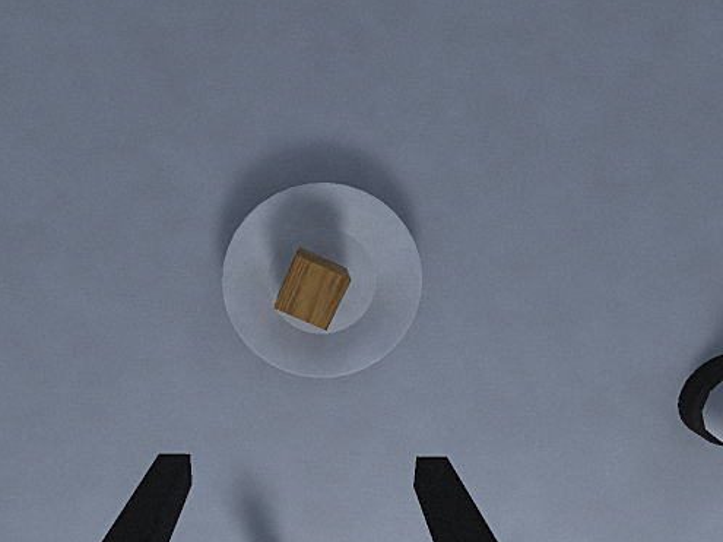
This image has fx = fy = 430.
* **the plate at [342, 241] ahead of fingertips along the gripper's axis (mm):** 247
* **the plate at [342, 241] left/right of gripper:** right
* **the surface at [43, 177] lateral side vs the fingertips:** left
